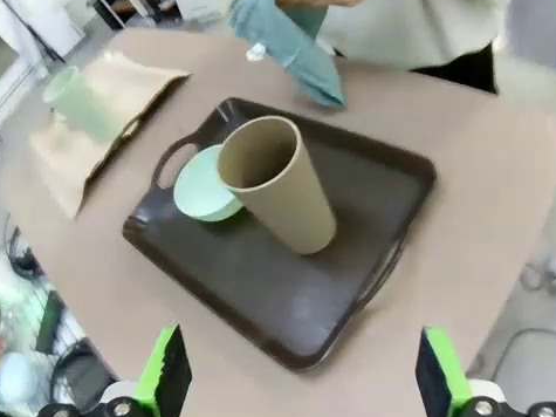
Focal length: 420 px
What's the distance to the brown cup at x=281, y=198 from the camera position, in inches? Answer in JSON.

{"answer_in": 15.2}

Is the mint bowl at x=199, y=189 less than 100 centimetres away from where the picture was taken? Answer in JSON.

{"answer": true}

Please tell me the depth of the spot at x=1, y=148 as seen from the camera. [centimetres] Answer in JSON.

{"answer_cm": 333.4}

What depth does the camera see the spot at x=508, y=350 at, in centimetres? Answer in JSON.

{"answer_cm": 107.7}

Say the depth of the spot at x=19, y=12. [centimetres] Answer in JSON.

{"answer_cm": 322.5}

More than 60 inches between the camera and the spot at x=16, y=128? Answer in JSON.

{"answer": true}

